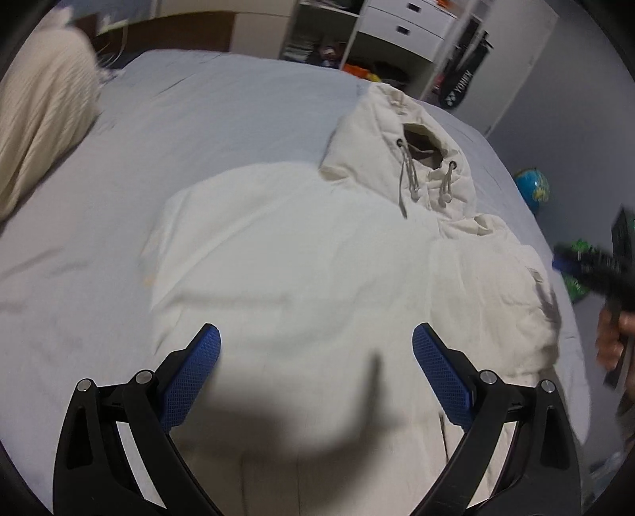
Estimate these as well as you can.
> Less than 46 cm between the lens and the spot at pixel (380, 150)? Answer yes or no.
Yes
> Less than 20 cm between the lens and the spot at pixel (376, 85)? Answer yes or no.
No
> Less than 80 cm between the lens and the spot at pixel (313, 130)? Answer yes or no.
Yes
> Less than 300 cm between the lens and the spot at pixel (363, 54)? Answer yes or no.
Yes
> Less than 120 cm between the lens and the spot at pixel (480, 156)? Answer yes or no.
Yes
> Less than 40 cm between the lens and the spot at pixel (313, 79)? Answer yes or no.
No
